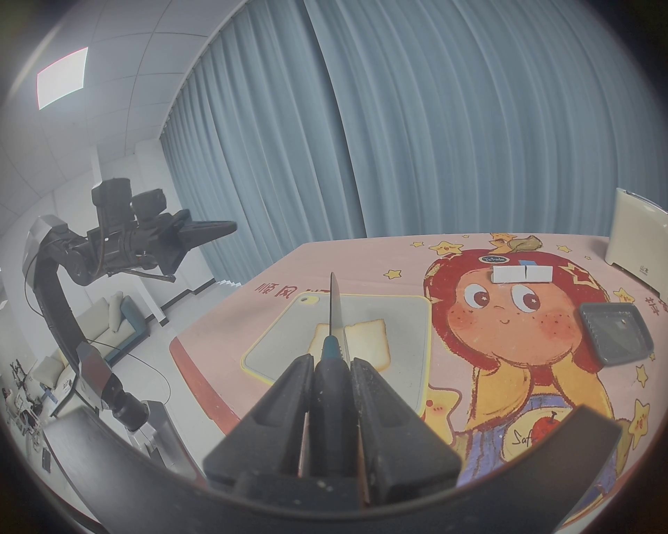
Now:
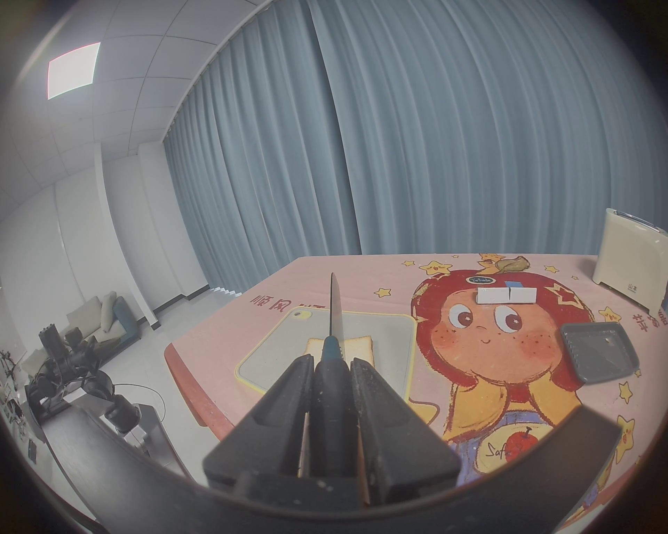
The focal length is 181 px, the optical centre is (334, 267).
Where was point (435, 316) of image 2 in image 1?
[450, 297]
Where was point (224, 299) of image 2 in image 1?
[229, 290]
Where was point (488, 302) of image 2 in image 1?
[504, 282]
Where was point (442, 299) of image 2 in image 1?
[455, 279]
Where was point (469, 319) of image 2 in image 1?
[485, 299]
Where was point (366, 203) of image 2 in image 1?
[370, 186]
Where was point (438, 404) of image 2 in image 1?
[459, 390]
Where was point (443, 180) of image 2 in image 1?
[448, 160]
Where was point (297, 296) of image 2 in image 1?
[303, 281]
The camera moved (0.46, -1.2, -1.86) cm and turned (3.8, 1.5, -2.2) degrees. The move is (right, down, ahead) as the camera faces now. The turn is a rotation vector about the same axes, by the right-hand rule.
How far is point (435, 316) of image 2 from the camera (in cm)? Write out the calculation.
Match in image 1: (450, 297)
Lens distortion: too large to triangulate
Depth ≈ 27.4 cm
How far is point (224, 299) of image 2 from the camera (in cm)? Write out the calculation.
Match in image 1: (229, 290)
Lens distortion: too large to triangulate
Depth ≈ 243.1 cm
